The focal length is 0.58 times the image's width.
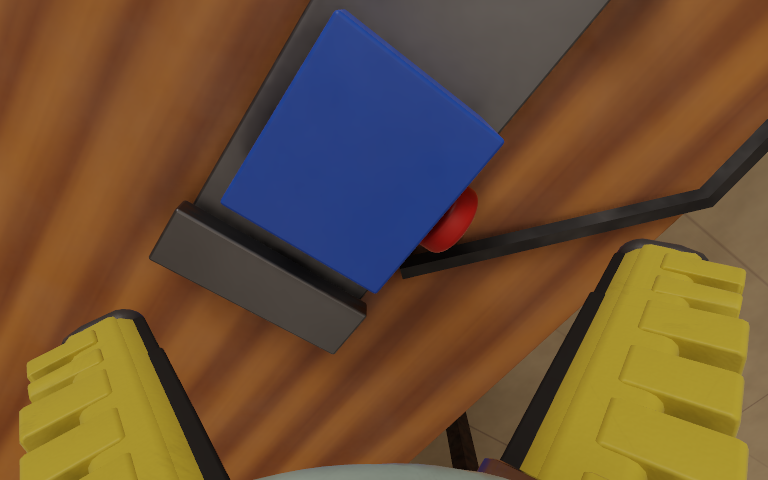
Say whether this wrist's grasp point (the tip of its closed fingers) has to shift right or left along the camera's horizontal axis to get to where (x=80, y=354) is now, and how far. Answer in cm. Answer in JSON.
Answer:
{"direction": "left", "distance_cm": 6.4}

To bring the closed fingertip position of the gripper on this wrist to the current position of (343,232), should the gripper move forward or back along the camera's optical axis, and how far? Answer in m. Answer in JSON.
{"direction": "forward", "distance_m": 0.101}

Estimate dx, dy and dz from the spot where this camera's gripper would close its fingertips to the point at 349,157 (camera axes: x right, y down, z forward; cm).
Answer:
(-1.4, -5.8, 8.4)

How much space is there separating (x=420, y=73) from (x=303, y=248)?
97 mm

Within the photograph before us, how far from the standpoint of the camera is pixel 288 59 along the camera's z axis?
229mm

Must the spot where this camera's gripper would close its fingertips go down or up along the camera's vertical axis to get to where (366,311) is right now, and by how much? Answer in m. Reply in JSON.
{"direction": "down", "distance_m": 0.024}

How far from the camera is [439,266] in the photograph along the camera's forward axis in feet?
0.95

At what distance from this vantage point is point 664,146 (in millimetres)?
271

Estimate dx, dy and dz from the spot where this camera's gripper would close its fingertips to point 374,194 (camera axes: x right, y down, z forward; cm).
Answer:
(-0.3, -4.3, 9.2)

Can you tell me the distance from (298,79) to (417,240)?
0.298 feet

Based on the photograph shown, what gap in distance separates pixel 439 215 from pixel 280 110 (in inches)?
3.38

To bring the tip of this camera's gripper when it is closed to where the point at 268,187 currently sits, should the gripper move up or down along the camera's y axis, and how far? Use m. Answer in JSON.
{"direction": "up", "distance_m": 0.046}

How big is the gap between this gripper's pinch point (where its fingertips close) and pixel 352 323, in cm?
17.6

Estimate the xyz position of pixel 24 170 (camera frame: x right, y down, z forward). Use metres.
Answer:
(-0.213, -0.041, 0.267)

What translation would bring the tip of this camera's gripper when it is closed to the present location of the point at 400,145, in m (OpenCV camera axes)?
(0.008, -0.063, 0.082)

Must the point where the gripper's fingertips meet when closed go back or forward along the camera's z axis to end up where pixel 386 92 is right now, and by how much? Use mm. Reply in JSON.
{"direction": "forward", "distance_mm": 71}

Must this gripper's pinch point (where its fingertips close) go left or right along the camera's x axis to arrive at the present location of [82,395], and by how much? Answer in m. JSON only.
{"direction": "left", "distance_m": 0.055}

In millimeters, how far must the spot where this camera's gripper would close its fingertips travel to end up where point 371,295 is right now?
199

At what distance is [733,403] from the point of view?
6.1 cm

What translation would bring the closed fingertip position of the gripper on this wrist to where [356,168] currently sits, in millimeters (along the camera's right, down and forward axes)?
(-11, -54, 86)
